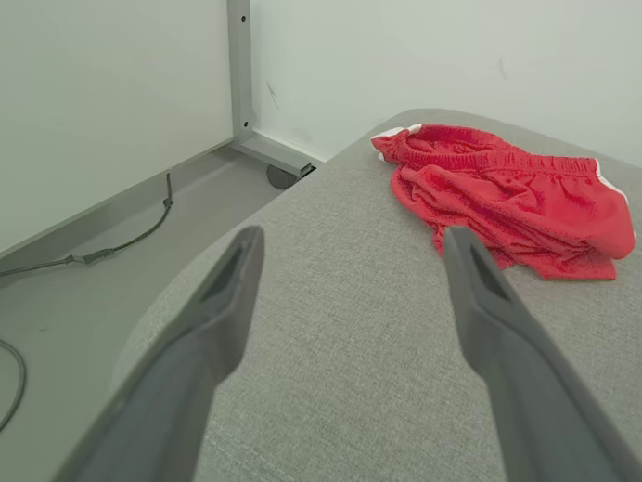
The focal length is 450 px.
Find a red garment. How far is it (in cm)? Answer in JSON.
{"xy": [545, 212], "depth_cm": 31.7}
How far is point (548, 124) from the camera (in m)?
0.683
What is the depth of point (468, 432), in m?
0.238
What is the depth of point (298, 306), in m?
0.297
